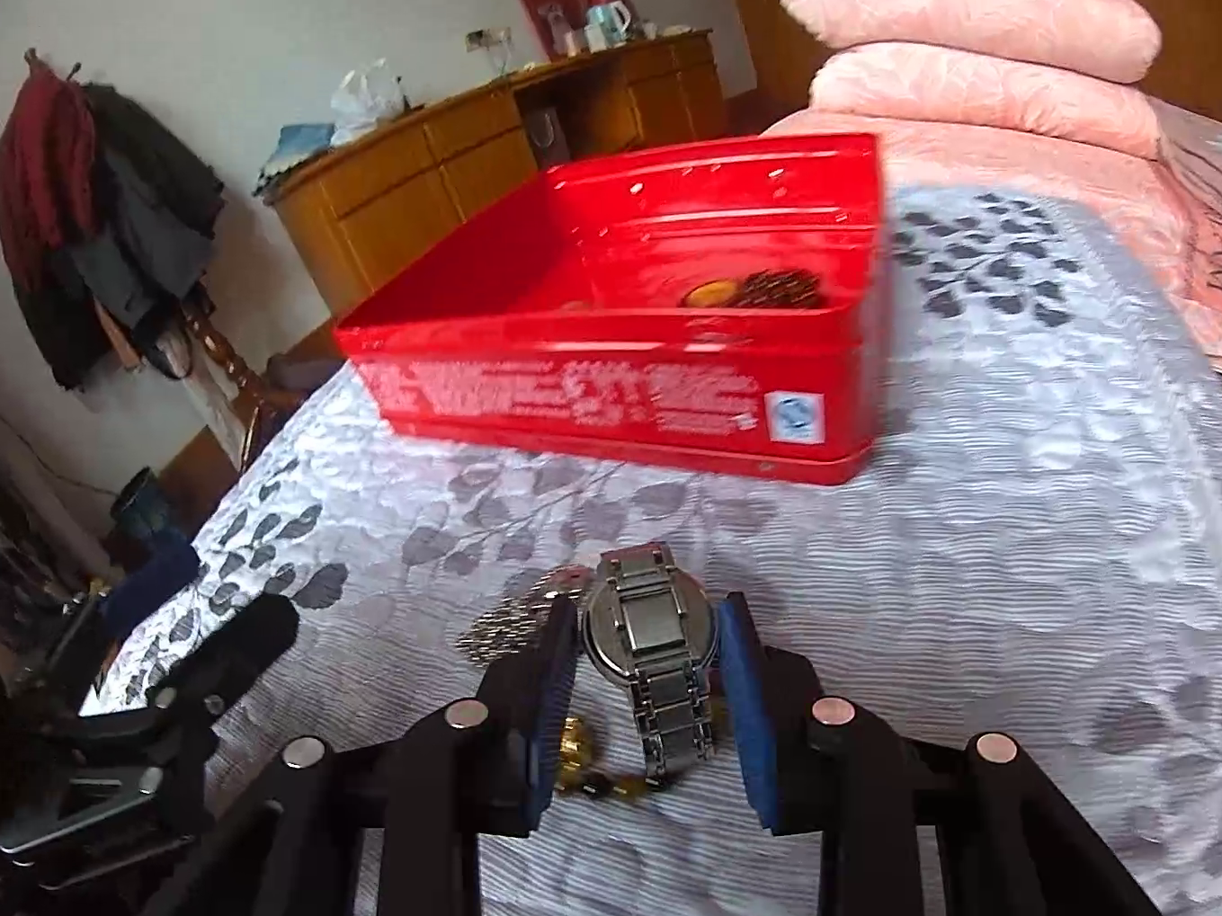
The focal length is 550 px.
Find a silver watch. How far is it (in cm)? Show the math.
Location: (649, 631)
Edges: (608, 679), (715, 626)
Size in the image = sqrt((715 - 608)^2 + (679 - 626)^2) = 119 px
True size ≈ 2.5 cm
Depth = focal length * true size / size in the image = 550 * 2.5 / 119 = 11.6 cm
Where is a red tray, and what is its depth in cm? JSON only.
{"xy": [539, 331], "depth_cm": 18.1}
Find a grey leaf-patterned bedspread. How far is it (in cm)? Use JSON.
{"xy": [1064, 554], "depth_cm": 13.4}
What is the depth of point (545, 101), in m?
1.831
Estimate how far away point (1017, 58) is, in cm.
53.6
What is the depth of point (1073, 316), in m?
0.209
